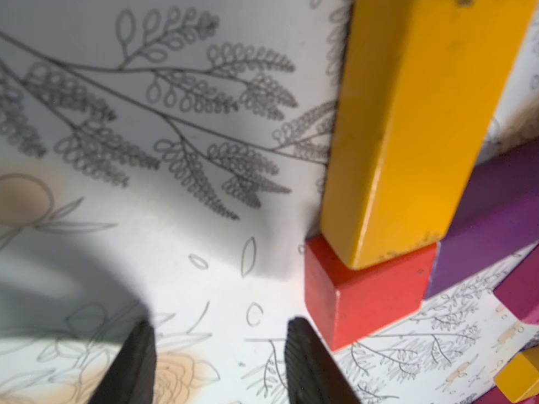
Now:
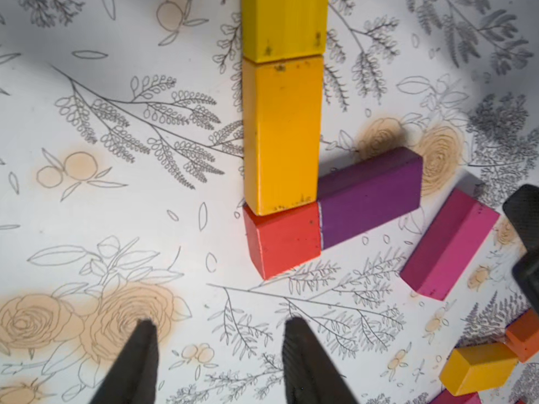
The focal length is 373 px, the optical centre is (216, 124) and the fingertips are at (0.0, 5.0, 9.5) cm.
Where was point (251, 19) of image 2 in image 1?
out of view
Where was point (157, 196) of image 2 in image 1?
[172, 236]
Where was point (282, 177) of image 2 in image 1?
[406, 208]
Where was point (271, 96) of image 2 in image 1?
[430, 61]
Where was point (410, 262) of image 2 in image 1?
[509, 277]
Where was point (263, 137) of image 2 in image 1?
[394, 143]
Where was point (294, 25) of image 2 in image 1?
out of view
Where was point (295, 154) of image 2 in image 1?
[440, 170]
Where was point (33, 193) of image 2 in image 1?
out of view
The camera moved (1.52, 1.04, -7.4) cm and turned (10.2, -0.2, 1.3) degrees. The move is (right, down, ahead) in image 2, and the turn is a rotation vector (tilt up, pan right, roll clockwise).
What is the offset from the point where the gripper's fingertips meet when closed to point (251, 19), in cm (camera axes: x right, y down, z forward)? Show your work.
In image 1: out of view, so can't triangulate
Depth ≈ 13.0 cm
Right of the camera ≈ 1.2 cm
Down from the camera ≈ -3.5 cm
From the fingertips = (right, down, depth) - fingertips = (1.2, -3.5, 13.0) - (0.0, 5.0, 9.5) = (1.2, -8.5, 3.5) cm
Between the fingers? no
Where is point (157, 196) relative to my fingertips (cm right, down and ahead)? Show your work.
In image 1: (172, 236)
Lens distortion: small
With the camera's turn undone = (172, 236) rotated by (-10.2, 0.2, -1.3) degrees = (174, 314)
Shift in y = 314 - 196 = 118 px
Pixels from centre = 314 - 124 = 190 px
Depth = (focal length × move down - pixels from centre × move ahead) / shift = (373 × 1.04 - 190 × (-7.4)) / 118 = (387.92 - (-1406)) / 118 = 1793.92 / 118 = 15.2 cm
Right of the camera ≈ -2.4 cm
Down from the camera ≈ 2.7 cm
From the fingertips = (right, down, depth) - fingertips = (-2.4, 2.7, 15.2) - (0.0, 5.0, 9.5) = (-2.4, -2.3, 5.7) cm
Between the fingers? no
